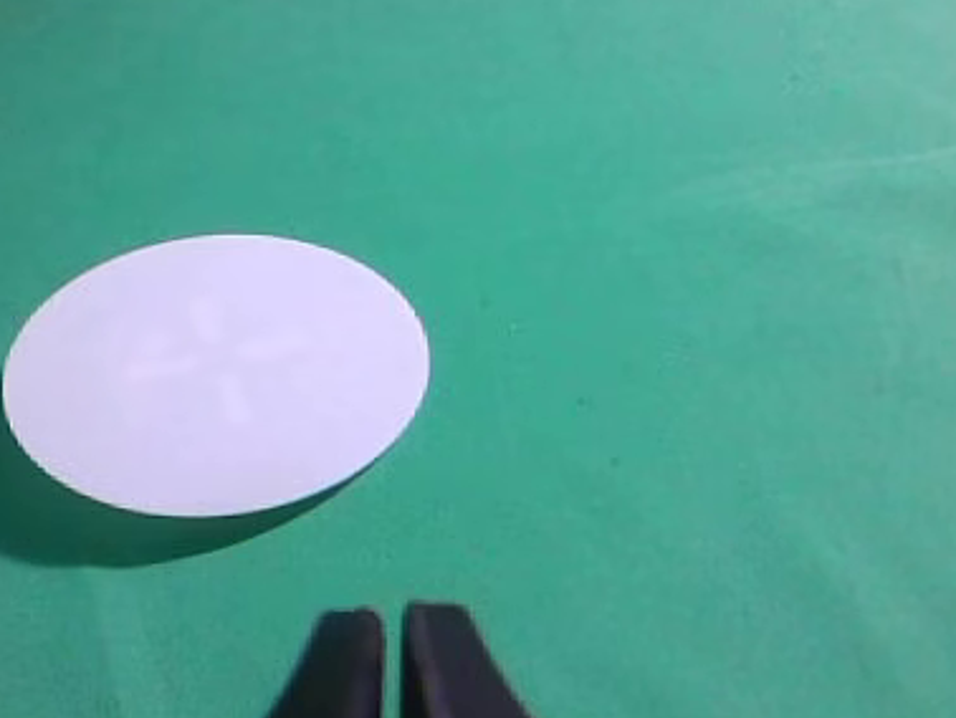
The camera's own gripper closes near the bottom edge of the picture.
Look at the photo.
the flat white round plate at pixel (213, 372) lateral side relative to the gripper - Left.
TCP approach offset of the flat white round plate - 221 millimetres.
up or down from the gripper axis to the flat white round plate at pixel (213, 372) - Down.
